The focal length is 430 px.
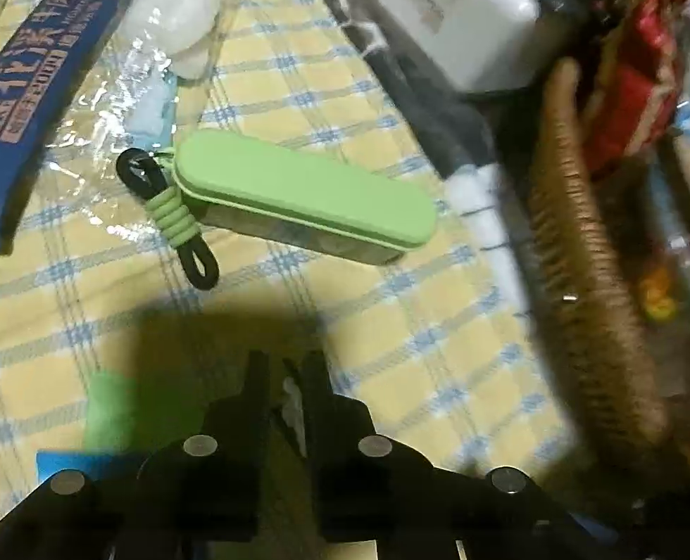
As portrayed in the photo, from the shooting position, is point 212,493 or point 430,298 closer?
point 212,493

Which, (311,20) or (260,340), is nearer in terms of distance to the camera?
(260,340)

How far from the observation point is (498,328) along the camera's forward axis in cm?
22.1

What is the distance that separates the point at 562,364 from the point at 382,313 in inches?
4.59

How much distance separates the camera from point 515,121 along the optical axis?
0.907 ft

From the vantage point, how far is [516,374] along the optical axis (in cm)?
21.6

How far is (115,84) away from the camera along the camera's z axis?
18.6 cm

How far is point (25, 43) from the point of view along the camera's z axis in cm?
16.4

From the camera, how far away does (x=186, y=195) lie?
0.540 ft

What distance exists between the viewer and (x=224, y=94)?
21.1cm

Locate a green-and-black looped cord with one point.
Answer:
(171, 218)

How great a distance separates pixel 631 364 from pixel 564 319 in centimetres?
5.5

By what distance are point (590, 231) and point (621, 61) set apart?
12.4 cm

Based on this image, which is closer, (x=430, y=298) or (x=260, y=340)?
(x=260, y=340)

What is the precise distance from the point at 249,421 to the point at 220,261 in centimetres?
10.7

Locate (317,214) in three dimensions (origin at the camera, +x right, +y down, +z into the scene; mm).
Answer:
(-10, -25, 163)

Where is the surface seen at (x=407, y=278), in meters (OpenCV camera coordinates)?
(0.031, -0.001, 0.212)

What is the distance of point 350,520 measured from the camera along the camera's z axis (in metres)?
0.072
